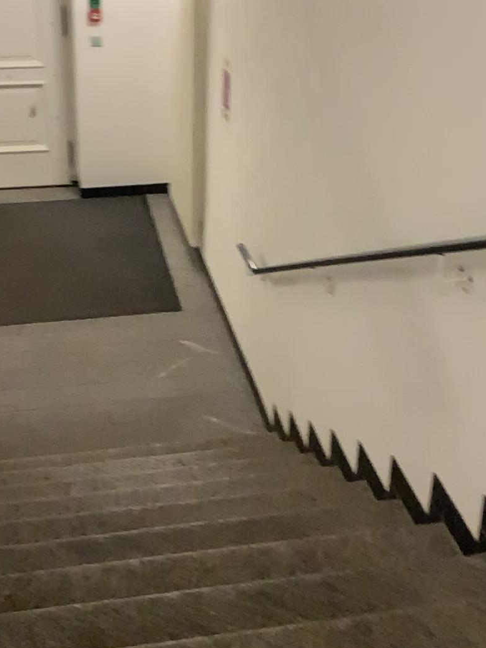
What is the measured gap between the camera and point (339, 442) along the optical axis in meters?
3.83

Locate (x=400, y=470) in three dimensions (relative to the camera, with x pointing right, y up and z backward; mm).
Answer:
(506, -469, -3296)

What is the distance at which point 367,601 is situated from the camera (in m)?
2.41

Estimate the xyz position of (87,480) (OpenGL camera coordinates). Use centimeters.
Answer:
(-60, -60, -392)

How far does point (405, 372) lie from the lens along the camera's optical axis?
3.19 meters

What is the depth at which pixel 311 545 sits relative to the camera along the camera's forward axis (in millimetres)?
2890

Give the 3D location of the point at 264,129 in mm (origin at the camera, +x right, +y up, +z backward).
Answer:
(94, 828, -4190)

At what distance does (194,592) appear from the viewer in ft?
8.21

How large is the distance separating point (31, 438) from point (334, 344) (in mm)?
1688

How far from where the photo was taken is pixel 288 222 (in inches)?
168

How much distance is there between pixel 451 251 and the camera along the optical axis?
276 centimetres

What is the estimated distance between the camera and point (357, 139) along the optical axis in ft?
11.1

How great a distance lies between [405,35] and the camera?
2.92 metres
